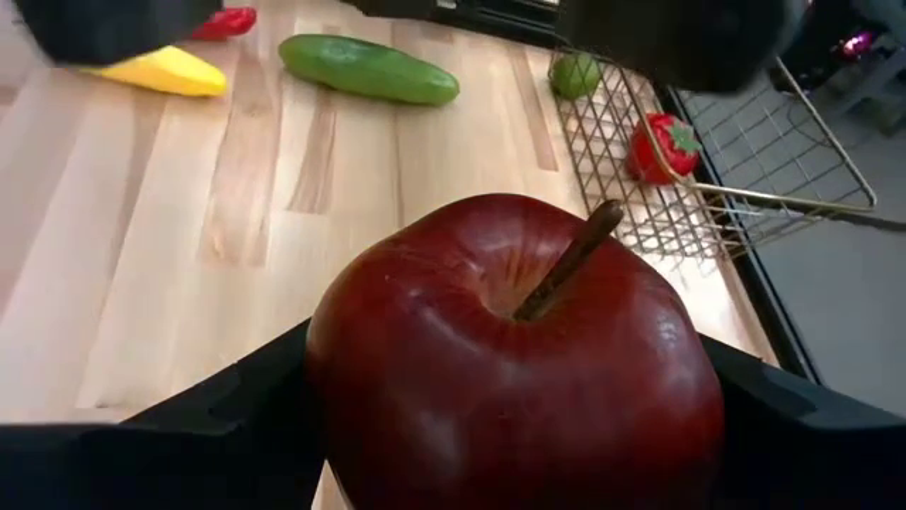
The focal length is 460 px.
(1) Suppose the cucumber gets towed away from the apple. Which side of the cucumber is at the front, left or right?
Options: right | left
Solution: left
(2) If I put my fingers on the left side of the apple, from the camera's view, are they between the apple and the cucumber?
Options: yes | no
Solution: yes
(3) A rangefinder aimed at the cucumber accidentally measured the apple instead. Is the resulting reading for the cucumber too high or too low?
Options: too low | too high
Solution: too low
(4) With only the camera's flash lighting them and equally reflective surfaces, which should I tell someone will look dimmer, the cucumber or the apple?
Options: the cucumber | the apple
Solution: the cucumber
